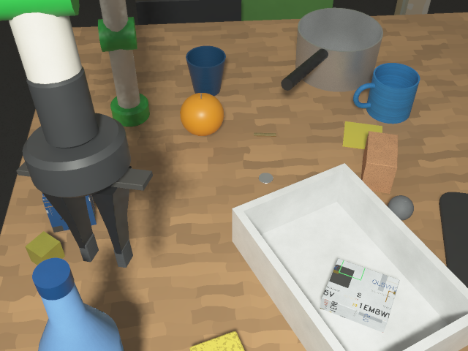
[INFO] camera-to-surface at (250, 70) distance: 118 centimeters.
[INFO] the pot at pixel (339, 37) depth value: 122 centimeters.
[INFO] nearer to lens (the surface at (260, 36) / the box at pixel (360, 295)): The box at pixel (360, 295).
[INFO] farther of the mug at pixel (388, 98) and the surface at (117, 212): The mug at pixel (388, 98).
[INFO] point-to-point distance the surface at (331, 304)–the mug at pixel (388, 98): 44 centimeters.
[INFO] distance from the box at pixel (360, 295) to the surface at (117, 212): 40 centimeters.
[INFO] larger camera distance the surface at (316, 341) or the surface at (180, 50): The surface at (180, 50).
